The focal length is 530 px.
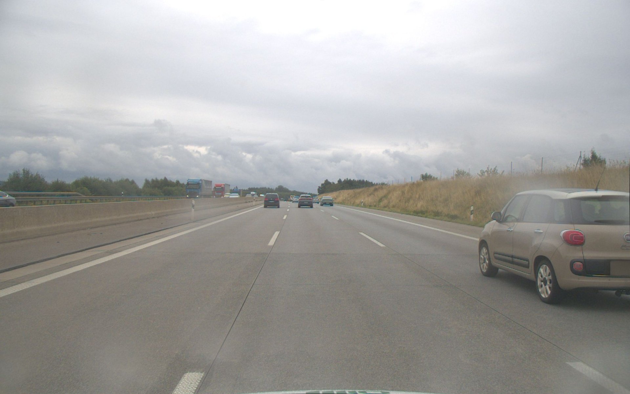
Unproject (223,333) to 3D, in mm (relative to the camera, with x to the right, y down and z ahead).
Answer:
(-1083, 1494, 5945)

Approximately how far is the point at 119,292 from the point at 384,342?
4.66 metres

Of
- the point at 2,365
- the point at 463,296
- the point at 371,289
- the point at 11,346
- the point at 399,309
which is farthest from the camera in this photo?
the point at 371,289

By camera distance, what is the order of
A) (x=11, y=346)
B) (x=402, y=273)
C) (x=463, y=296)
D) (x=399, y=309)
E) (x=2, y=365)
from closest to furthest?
(x=2, y=365), (x=11, y=346), (x=399, y=309), (x=463, y=296), (x=402, y=273)

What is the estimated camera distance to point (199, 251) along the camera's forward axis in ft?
46.2

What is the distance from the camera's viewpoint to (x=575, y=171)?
33205mm

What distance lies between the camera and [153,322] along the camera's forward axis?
642cm

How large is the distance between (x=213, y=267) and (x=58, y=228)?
891 centimetres

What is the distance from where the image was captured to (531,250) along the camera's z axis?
27.8 ft

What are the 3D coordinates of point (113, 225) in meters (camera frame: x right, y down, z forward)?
(-8.76, 1.27, 22.42)

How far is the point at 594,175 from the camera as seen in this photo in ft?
102

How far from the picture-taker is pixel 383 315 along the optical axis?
22.5ft

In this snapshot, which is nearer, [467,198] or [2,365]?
[2,365]

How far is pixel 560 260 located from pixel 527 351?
268cm

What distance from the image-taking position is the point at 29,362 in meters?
4.80

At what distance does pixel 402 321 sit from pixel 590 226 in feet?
8.95

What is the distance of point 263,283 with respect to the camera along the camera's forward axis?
9.26 m

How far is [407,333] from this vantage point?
5956 mm

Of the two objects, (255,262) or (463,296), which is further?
(255,262)

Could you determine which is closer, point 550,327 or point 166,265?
point 550,327

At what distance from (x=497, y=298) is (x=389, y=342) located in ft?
10.1

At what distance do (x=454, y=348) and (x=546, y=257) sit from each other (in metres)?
3.33

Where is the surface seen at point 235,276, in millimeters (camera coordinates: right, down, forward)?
(-1566, 1461, 9783)
